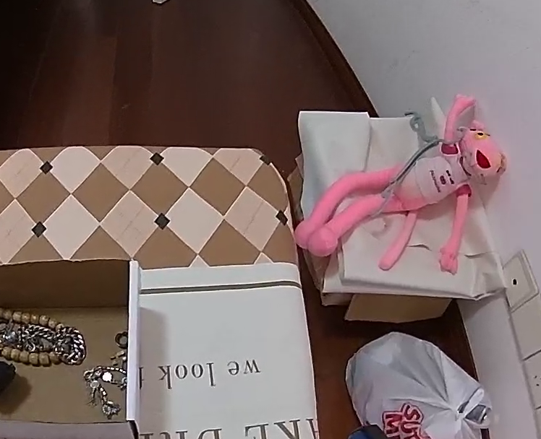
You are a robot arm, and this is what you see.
In this image, which is closer: the white plastic bag at (x=423, y=401) or the spot at (x=85, y=116)?
white plastic bag at (x=423, y=401)
What's the length of the vector from the white plastic bag at (x=423, y=401) to the pink plush toy at (x=415, y=192)? Answer in cm. Round it.
38
camera to the pink plush toy at (x=415, y=192) distance pls
Answer in cm. Round it.
83
